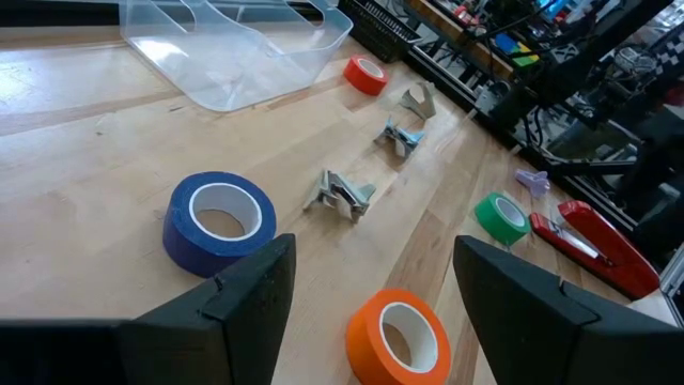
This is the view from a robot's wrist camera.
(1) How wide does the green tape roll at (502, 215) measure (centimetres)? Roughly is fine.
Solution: 6 cm
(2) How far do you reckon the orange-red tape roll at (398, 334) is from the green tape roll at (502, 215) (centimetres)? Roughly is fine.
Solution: 22 cm
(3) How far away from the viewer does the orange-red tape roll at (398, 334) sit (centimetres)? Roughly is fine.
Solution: 23 cm
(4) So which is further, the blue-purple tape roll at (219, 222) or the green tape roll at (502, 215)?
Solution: the green tape roll
